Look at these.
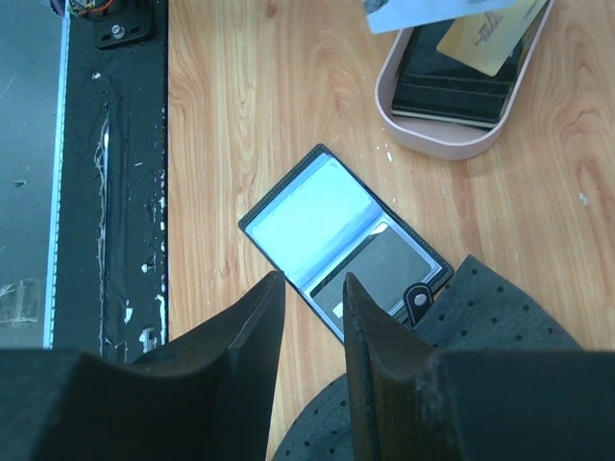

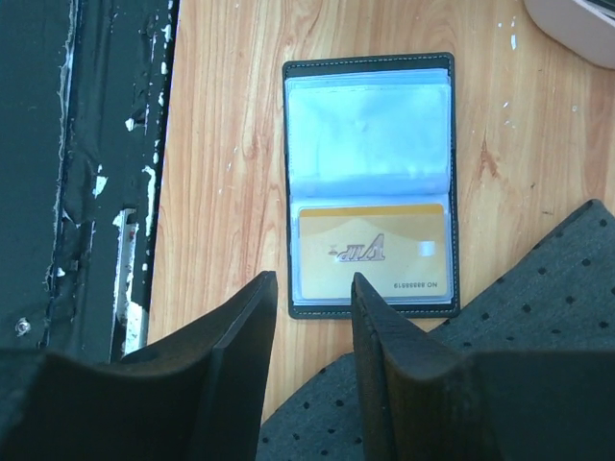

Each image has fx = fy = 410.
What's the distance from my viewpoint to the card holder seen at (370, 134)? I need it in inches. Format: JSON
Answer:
{"estimate_in": 9.6}
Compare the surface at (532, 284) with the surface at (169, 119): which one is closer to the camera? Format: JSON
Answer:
{"estimate": "surface at (532, 284)"}
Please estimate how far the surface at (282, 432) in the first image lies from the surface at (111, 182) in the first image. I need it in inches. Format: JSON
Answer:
{"estimate_in": 11.3}
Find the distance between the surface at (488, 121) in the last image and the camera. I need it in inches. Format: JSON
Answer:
{"estimate_in": 9.6}
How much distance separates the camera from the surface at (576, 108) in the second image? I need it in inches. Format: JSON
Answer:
{"estimate_in": 9.4}
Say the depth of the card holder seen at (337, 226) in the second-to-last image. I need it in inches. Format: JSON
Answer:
{"estimate_in": 13.4}
